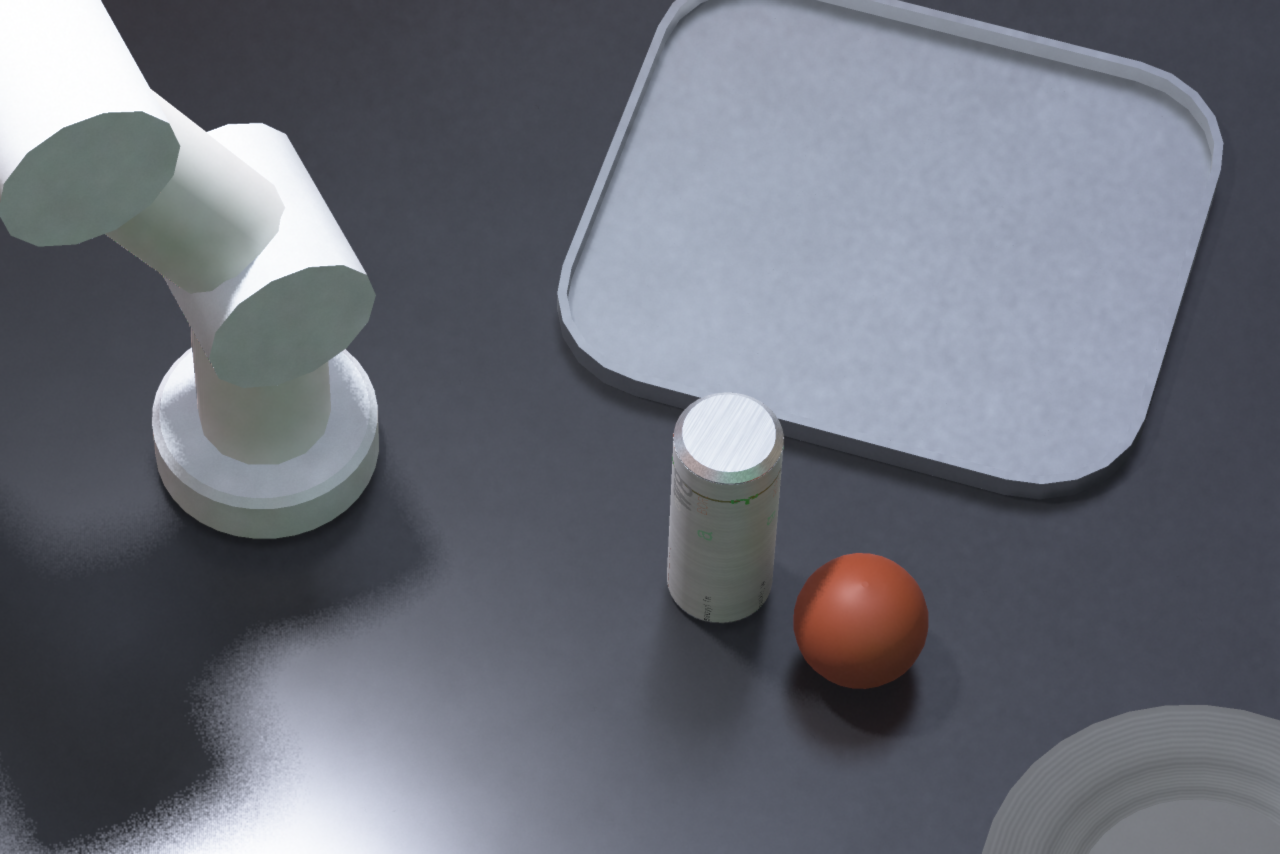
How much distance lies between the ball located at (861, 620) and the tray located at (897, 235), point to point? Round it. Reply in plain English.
The segment joining the ball located at (861, 620) and the tray located at (897, 235) has a length of 0.3 m.
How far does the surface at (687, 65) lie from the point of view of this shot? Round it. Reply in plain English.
By my estimate, the surface at (687, 65) is 2.6 m from the camera.
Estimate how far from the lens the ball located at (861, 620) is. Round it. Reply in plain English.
From the viewpoint of this photo, the ball located at (861, 620) is 2.3 m away.
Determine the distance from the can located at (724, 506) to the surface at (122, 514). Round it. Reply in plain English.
The distance separating the can located at (724, 506) and the surface at (122, 514) is roughly 0.3 m.
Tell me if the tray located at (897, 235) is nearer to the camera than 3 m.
Yes
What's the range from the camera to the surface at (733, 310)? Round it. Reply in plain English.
The camera depth at the surface at (733, 310) is 2.5 m.
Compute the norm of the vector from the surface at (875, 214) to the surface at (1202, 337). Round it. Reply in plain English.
The distance of the surface at (875, 214) from the surface at (1202, 337) is about 0.2 m.
